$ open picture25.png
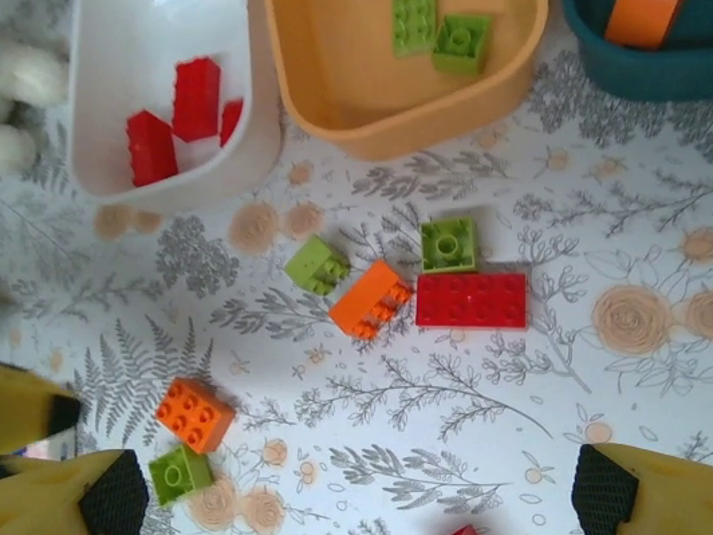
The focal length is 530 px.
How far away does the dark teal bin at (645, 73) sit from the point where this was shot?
Somewhere near 27.3 centimeters.
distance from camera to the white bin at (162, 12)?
Somewhere near 47.8 centimeters.
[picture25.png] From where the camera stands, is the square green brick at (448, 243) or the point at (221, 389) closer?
I'd say the square green brick at (448, 243).
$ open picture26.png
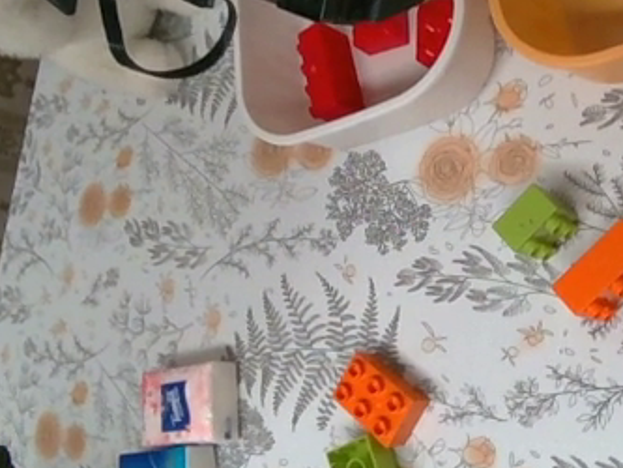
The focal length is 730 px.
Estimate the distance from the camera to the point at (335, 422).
Approximately 45.8 centimeters.
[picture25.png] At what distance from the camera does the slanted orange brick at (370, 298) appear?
Approximately 31.6 centimeters.
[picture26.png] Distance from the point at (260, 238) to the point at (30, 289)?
It comes to 29.8 centimeters.
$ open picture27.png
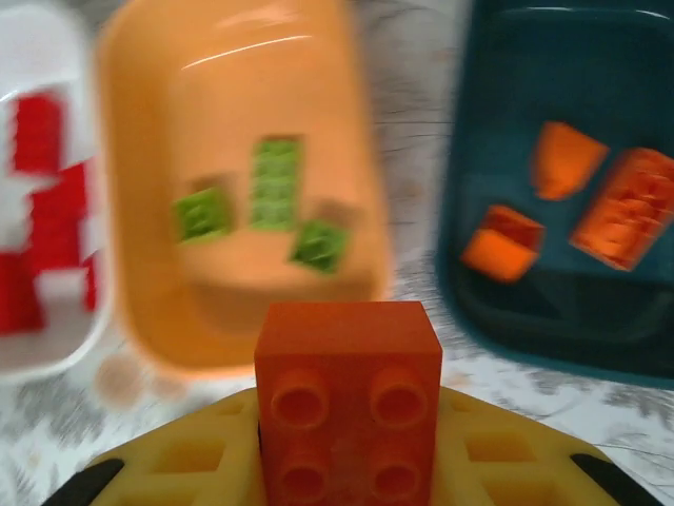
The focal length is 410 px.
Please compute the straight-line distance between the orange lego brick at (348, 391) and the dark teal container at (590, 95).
They're about 29.2 centimeters apart.
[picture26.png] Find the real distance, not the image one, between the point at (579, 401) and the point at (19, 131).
Estimated: 68.3 centimeters.
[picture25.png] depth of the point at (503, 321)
It's roughly 29.6 centimeters from the lens.
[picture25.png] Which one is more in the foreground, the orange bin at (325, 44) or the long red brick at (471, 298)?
Going with the long red brick.
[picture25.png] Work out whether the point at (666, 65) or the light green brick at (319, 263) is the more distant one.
The light green brick at (319, 263), it's more distant.
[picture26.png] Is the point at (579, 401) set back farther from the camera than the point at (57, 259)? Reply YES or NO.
NO
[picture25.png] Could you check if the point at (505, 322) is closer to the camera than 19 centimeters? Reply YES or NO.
NO
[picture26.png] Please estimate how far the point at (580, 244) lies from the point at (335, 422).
About 18.6 centimeters apart.
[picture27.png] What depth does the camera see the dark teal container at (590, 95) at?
Roughly 26.9 centimeters.
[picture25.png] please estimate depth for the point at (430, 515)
It's about 30.5 centimeters away.
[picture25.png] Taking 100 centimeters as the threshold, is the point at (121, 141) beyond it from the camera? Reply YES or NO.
NO
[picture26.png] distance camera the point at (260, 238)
Estimated at 52.2 centimeters.
